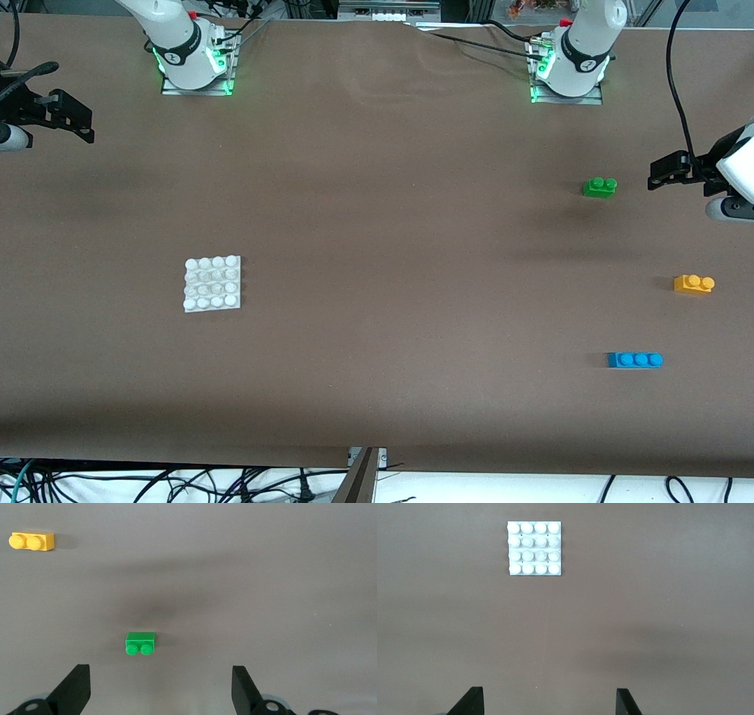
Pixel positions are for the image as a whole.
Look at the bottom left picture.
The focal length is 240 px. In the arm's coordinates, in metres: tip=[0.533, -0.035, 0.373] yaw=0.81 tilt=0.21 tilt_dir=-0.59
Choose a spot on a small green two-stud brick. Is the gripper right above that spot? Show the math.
Small green two-stud brick: at (140, 643)
Spot straight below the gripper: (166, 556)
Gap right in the image ≈ -0.063 m
Gap up in the image ≈ -0.189 m
Image right, in the arm's axes = (cos(yaw), sin(yaw)) = (cos(0.81), sin(0.81)) = (0.689, 0.724)
Image up, in the arm's axes = (-sin(yaw), cos(yaw)) = (-0.724, 0.689)
Move = gap right · image right + gap up · image up = -0.063 · (0.689, 0.724) + (-0.189) · (-0.724, 0.689) = (0.093, -0.176) m
New position = tip + move = (0.533, -0.035) + (0.093, -0.176) = (0.626, -0.211) m
Length of the move = √(0.093² + (-0.176)²) = 0.199 m
Lined up (within 0.02 m)? 0.199 ≥ 0.02, so no
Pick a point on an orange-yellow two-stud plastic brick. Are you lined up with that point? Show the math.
Orange-yellow two-stud plastic brick: at (31, 541)
Spot straight below the gripper: (166, 556)
Gap right in the image ≈ -0.250 m
Gap up in the image ≈ 0.046 m
Image right, in the arm's axes = (cos(yaw), sin(yaw)) = (cos(0.81), sin(0.81)) = (0.689, 0.724)
Image up, in the arm's axes = (-sin(yaw), cos(yaw)) = (-0.724, 0.689)
Move = gap right · image right + gap up · image up = -0.250 · (0.689, 0.724) + 0.046 · (-0.724, 0.689) = (-0.206, -0.149) m
New position = tip + move = (0.533, -0.035) + (-0.206, -0.149) = (0.327, -0.184) m
Length of the move = √((-0.206)² + (-0.149)²) = 0.254 m
Lined up (within 0.02 m)? 0.254 ≥ 0.02, so no
